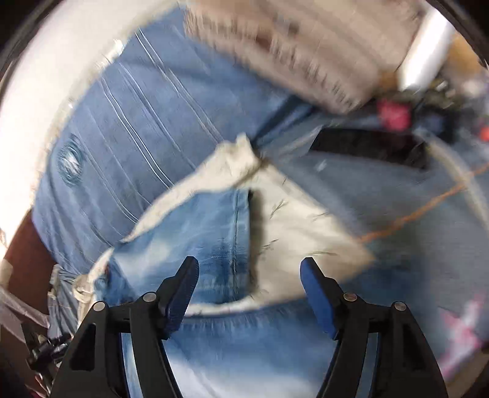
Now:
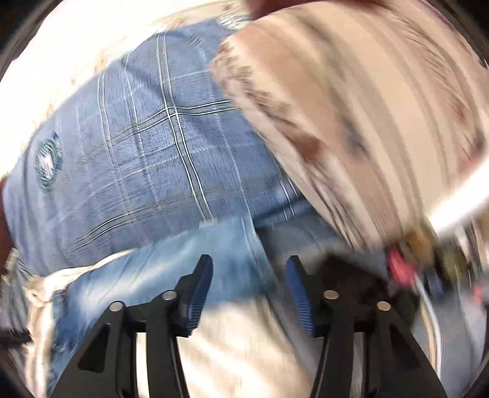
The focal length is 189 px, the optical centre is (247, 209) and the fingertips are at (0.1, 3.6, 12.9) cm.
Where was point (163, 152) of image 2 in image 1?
[169, 102]
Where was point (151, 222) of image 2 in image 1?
[173, 164]
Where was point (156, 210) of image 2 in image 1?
[176, 151]
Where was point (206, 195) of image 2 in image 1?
[213, 122]
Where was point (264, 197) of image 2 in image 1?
[261, 108]
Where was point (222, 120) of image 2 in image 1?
[208, 63]
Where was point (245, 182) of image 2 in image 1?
[241, 100]
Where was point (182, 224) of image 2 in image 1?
[200, 154]
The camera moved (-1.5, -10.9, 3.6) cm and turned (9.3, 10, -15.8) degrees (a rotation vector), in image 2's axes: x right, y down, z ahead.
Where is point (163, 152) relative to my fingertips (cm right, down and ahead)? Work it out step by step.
Match in image 1: (169, 102)
Lens distortion: too large to triangulate
Depth ≈ 27.9 cm
Right of the camera ≈ -13.8 cm
Down from the camera ≈ -9.4 cm
Offset = (right, down, depth) − fingertips = (-13.8, -9.4, 27.9) − (0.1, 3.6, 12.9) = (-13.9, -13.0, 15.0) cm
Between the fingers? no
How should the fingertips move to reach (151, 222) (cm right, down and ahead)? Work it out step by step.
Match in image 1: (173, 164)
Lens distortion: too large to triangulate
Depth ≈ 32.1 cm
Right of the camera ≈ -18.1 cm
Down from the camera ≈ 2.5 cm
Offset = (right, down, depth) − fingertips = (-18.1, 2.5, 32.1) − (0.1, 3.6, 12.9) = (-18.2, -1.1, 19.2) cm
Between the fingers? no
